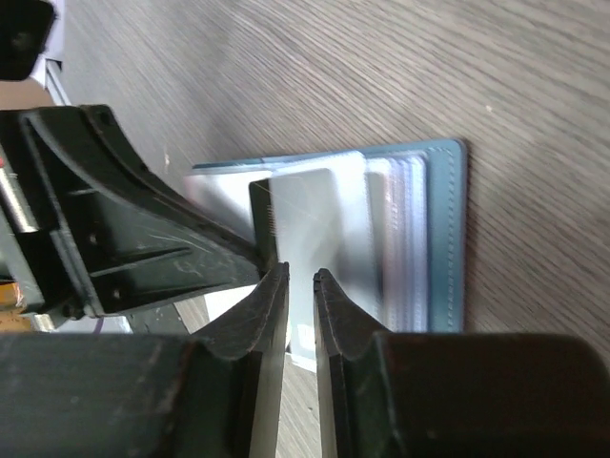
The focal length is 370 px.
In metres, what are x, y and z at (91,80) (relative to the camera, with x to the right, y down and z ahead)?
(-0.235, -0.162, 0.404)

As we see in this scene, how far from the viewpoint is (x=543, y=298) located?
0.11m

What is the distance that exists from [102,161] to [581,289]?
0.623 feet

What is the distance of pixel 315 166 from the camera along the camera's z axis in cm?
15.1

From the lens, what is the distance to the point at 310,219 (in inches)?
6.21

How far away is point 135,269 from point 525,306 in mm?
168

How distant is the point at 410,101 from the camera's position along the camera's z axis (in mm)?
136

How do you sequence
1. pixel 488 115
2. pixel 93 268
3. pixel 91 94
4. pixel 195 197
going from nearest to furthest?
pixel 488 115, pixel 93 268, pixel 195 197, pixel 91 94

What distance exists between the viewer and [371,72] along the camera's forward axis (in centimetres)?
14.7

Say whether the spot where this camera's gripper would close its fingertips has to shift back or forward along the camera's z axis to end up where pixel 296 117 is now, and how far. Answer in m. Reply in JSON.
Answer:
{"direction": "forward", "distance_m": 0.031}

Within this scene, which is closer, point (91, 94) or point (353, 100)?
point (353, 100)

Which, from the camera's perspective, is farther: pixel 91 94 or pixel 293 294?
pixel 91 94

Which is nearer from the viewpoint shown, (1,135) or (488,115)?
(488,115)

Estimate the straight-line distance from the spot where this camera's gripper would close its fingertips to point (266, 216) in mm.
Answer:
39

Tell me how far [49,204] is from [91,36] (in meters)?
0.32

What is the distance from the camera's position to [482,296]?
12.6 cm

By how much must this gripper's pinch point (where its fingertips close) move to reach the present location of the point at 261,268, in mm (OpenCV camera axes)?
(-19, 1, 30)

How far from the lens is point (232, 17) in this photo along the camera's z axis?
0.21 metres

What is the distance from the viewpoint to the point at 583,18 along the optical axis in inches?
3.84

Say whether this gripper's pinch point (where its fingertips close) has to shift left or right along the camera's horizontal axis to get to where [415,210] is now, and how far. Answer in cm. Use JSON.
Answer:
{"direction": "right", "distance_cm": 4.0}

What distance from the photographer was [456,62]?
0.12 metres

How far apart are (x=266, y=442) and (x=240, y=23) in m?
0.20

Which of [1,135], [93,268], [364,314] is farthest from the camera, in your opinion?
[93,268]

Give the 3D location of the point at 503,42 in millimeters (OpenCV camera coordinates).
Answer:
(60, -56, 112)

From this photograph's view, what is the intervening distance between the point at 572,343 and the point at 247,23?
0.21 meters

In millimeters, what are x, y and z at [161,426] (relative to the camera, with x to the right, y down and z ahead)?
(-12, 17, 31)

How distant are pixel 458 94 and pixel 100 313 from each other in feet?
0.60
